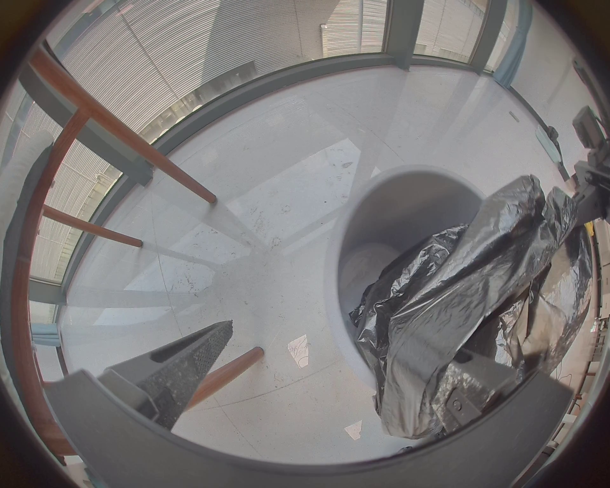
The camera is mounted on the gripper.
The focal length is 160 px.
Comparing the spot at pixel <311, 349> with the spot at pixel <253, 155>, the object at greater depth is the spot at pixel <253, 155>.
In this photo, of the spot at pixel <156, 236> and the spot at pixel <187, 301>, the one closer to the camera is the spot at pixel <187, 301>.
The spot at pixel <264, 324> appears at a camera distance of 35.0 cm.
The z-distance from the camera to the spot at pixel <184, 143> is 55.9 cm.
